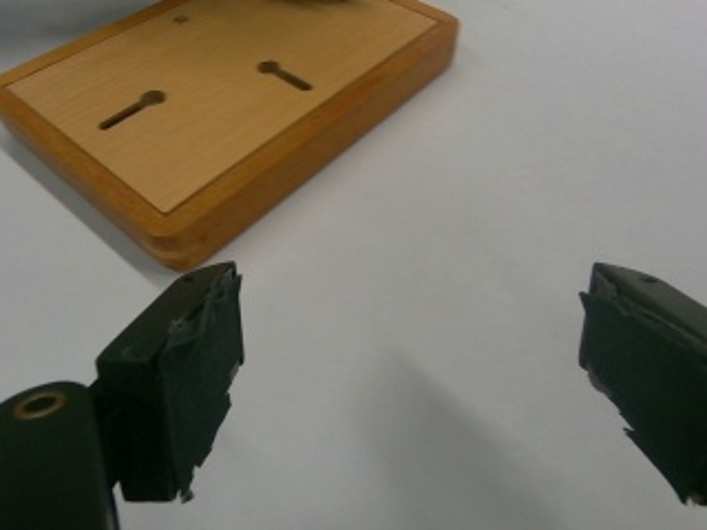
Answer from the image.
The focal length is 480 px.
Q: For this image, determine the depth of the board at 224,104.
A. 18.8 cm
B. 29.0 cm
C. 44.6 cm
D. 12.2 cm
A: A.
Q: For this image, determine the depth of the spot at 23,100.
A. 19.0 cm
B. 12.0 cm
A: A.
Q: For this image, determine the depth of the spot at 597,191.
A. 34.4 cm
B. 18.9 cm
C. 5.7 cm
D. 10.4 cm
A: B.
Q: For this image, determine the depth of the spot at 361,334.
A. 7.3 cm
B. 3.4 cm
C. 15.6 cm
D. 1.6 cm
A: C.
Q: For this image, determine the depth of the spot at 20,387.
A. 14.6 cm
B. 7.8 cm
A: A.
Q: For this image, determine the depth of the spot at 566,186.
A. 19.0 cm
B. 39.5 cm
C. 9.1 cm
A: A.
